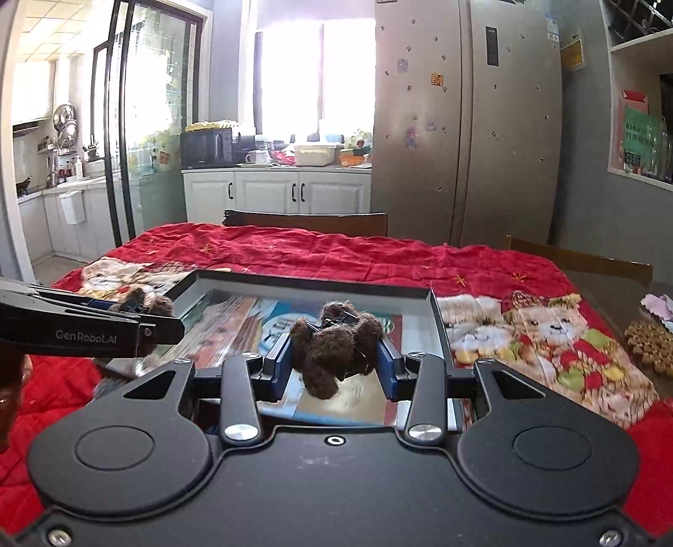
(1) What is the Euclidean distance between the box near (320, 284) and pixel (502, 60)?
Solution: Around 1376 mm.
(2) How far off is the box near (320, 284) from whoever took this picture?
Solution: Around 392 mm.
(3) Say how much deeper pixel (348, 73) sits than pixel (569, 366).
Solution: Around 1675 mm.
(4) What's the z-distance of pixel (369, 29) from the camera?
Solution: Around 1765 mm.
